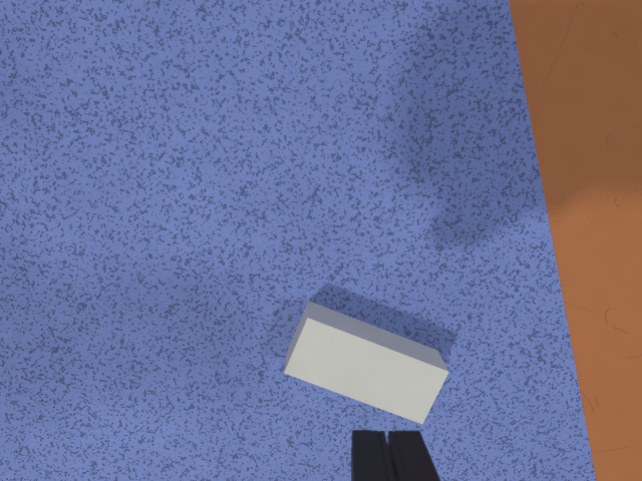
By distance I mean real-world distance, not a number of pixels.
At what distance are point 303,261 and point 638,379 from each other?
18.7 centimetres

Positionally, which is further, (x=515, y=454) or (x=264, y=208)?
(x=515, y=454)

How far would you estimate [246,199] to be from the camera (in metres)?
0.241

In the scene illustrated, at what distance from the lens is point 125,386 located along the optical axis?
0.861ft

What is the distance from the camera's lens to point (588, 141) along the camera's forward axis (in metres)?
0.237

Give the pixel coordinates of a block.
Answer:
(365, 363)

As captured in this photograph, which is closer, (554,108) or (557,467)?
(554,108)

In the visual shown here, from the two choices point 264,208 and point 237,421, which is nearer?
point 264,208

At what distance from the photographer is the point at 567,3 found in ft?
0.735

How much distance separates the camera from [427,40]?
0.226 m

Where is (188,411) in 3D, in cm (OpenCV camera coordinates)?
(-7.0, 9.0, 26.6)

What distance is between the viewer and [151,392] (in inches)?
10.36

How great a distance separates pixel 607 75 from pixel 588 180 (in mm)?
48

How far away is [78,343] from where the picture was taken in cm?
25.7

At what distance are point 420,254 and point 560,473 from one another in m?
0.148

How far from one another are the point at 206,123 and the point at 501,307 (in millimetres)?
170

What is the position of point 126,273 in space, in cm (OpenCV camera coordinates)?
(-9.6, 1.6, 24.9)

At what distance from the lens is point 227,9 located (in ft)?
0.731
